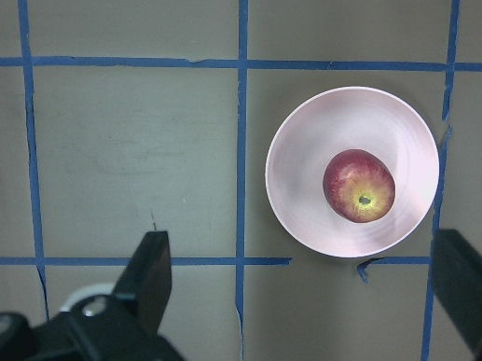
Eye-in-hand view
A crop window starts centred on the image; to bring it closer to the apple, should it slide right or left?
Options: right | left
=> right
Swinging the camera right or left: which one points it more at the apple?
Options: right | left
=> right
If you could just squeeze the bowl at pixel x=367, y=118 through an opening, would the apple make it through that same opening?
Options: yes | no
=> yes
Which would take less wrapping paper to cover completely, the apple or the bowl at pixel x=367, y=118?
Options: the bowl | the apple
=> the apple
